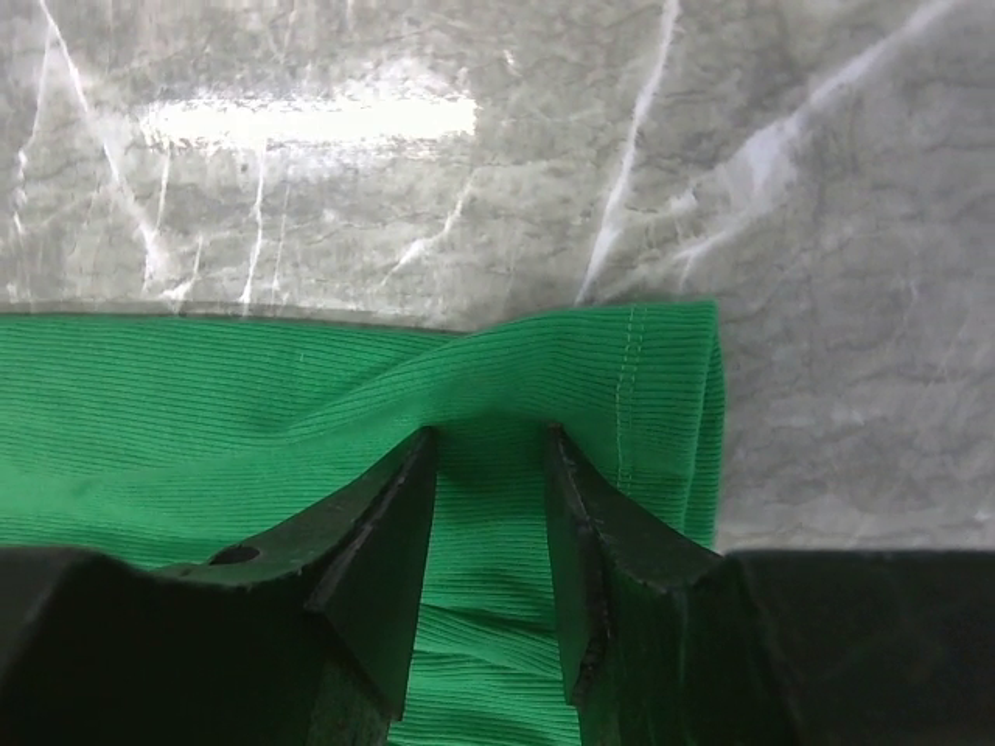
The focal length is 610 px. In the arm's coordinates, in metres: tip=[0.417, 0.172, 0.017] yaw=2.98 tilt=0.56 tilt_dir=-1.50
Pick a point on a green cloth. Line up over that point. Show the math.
Green cloth: pixel (160, 439)
Where the gripper would land: (489, 441)
Error right in the picture ≈ -0.090 m
Error up in the picture ≈ -0.005 m
Picture right, in the arm's axes = (cos(yaw), sin(yaw)) = (cos(2.98), sin(2.98)) = (-0.987, 0.161)
Picture up, in the arm's axes = (-sin(yaw), cos(yaw)) = (-0.161, -0.987)
Move = error right · picture right + error up · picture up = -0.090 · (-0.987, 0.161) + (-0.005) · (-0.161, -0.987) = (0.090, -0.010) m
Goal = tip + move = (0.417, 0.172) + (0.090, -0.010) = (0.507, 0.162) m
Distance to move = √(0.090² + (-0.010)²) = 0.091 m
Already lined up (within 0.02 m)? 0.091 ≥ 0.02, so no
